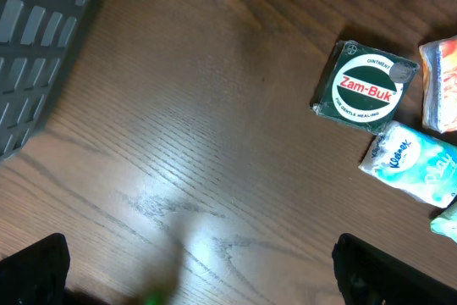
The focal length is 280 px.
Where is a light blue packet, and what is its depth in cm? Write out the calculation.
Location: (415, 162)
Opposite edges: (404, 190), (430, 137)
Apparent size = sqrt((430 - 404)^2 + (190 - 137)^2) = 59 px
Real size: about 4.9 cm
Distance = focal length * real size / apparent size = 280 * 4.9 / 59 = 23.3 cm
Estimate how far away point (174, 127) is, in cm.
28.5
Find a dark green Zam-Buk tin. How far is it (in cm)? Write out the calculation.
Location: (360, 94)
Opposite edges: (352, 125), (378, 49)
Apparent size = sqrt((378 - 352)^2 + (125 - 49)^2) = 80 px
Real size: about 6.4 cm
Distance = focal length * real size / apparent size = 280 * 6.4 / 80 = 22.4 cm
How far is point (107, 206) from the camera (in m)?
0.320
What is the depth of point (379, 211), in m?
0.278
